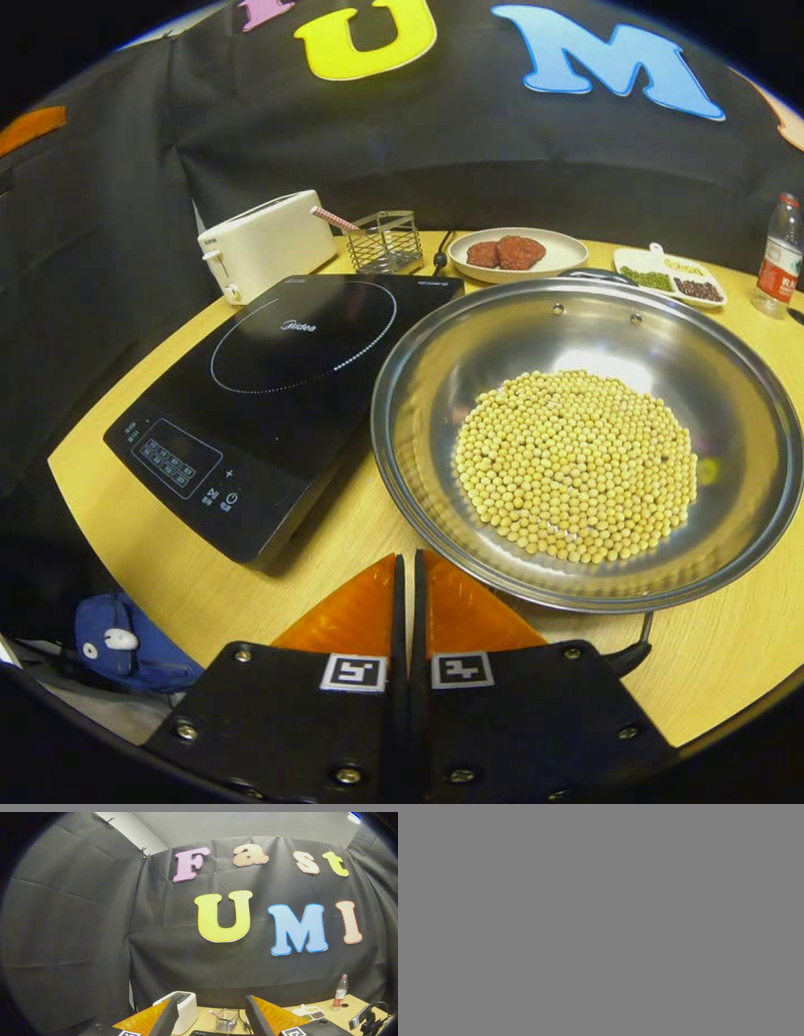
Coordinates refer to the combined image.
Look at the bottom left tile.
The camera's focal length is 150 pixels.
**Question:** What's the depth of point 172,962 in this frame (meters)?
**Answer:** Roughly 0.864 meters from the viewpoint.

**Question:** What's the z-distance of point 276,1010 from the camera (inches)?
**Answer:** About 3.6 inches from the camera.

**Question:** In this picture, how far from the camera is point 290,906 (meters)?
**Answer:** Depth: 0.735 meters.

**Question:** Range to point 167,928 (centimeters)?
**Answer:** It's 92.4 centimeters away.

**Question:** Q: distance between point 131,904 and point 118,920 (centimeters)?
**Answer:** It's about 20.2 centimeters.

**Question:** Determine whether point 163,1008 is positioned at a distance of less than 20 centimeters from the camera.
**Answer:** Yes.

